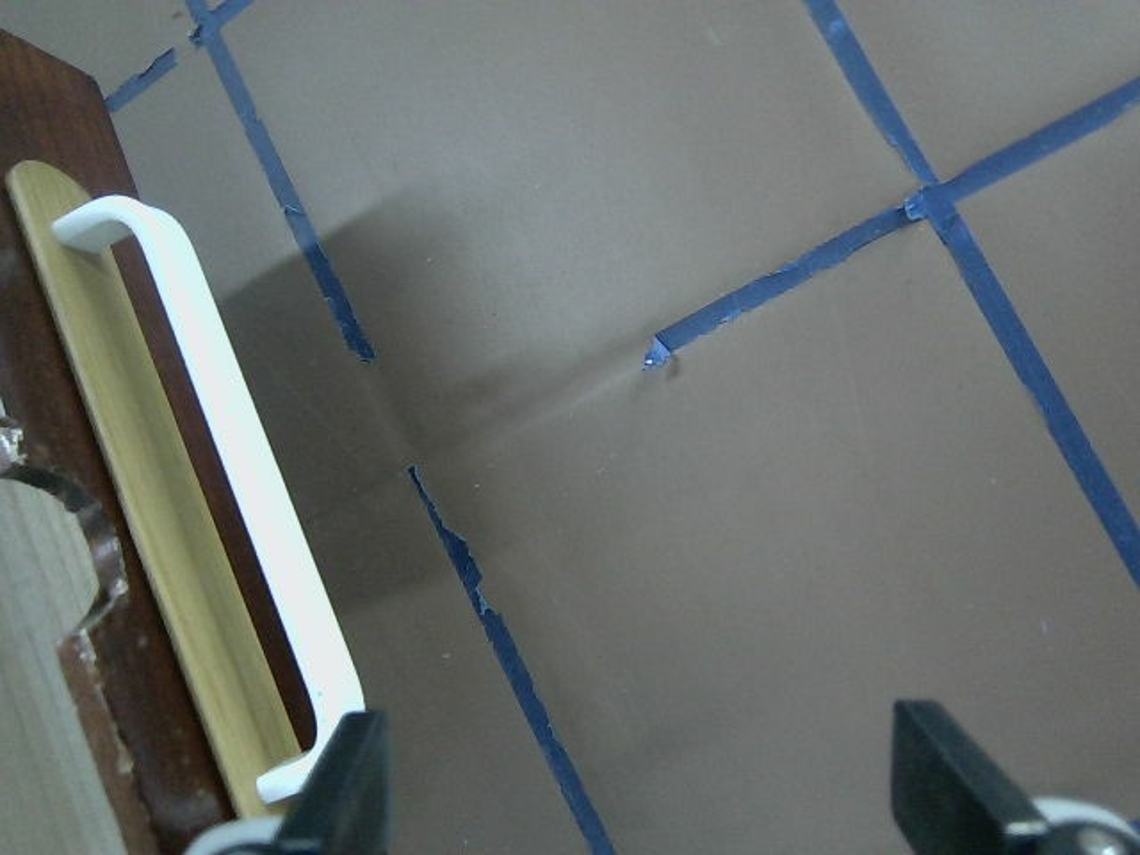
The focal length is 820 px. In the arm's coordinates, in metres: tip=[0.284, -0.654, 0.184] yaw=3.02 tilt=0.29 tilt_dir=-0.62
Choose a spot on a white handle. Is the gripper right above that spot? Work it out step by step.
White handle: pixel (104, 221)
Where the gripper would land: (721, 588)
Offset right in the picture ~ -0.150 m
Offset up in the picture ~ 0.122 m
Picture right, in the arm's axes = (cos(yaw), sin(yaw)) = (cos(3.02), sin(3.02)) = (-0.993, 0.121)
Picture up, in the arm's axes = (-sin(yaw), cos(yaw)) = (-0.121, -0.993)
Move = offset right * picture right + offset up * picture up = -0.150 * (-0.993, 0.121) + 0.122 * (-0.121, -0.993) = (0.134, -0.139) m
New position = tip + move = (0.284, -0.654) + (0.134, -0.139) = (0.418, -0.793) m
Distance to move = sqrt(0.134**2 + (-0.139)**2) = 0.193 m
Lined up (within 0.02 m)? 0.193 >= 0.02, so no
